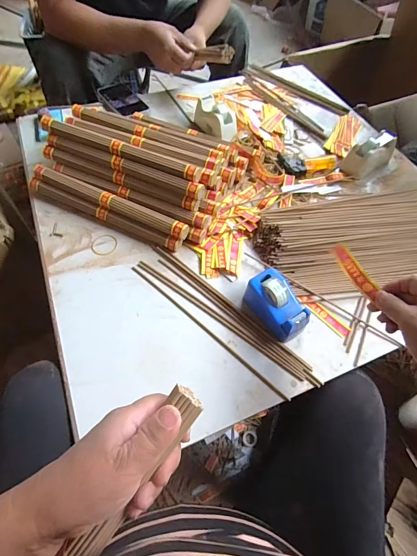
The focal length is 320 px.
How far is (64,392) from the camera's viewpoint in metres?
0.431

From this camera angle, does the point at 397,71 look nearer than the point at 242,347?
No

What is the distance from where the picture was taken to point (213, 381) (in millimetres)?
442

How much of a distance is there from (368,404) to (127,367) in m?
0.336

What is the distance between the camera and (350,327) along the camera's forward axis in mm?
491

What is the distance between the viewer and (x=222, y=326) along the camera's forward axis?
485 mm

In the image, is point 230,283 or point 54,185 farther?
point 54,185

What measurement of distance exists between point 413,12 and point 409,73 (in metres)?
0.163

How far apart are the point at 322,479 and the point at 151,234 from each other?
441 mm

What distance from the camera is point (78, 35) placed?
79.1 centimetres

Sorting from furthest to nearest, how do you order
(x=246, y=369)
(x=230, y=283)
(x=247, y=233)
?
(x=247, y=233), (x=230, y=283), (x=246, y=369)

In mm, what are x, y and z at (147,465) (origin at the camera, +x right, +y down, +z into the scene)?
(-41, 125, 214)

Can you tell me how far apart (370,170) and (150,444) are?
692mm

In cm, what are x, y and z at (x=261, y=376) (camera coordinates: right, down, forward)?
(7.4, 13.8, 44.7)

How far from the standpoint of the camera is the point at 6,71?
5.305 feet

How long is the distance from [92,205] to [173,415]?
0.484 m

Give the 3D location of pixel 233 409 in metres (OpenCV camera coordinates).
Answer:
(0.033, 0.174, 0.423)

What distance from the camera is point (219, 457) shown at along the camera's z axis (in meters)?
0.767

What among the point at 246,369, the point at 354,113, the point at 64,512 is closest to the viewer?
the point at 64,512

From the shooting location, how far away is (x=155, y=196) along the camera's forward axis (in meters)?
0.572

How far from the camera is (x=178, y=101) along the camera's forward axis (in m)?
0.803

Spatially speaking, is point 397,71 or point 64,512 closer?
point 64,512

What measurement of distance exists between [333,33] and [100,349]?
2188 mm
